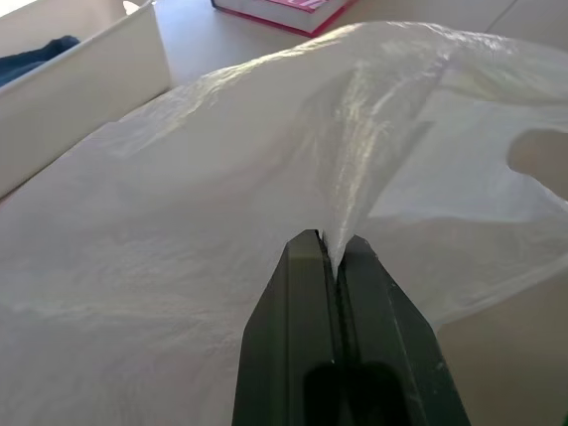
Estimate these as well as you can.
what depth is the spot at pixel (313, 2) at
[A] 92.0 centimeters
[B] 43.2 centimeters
B
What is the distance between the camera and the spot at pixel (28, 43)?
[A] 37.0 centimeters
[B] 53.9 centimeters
A
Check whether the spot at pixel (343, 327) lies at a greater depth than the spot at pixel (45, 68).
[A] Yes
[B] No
B
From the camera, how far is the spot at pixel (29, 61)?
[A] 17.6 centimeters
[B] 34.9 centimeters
B
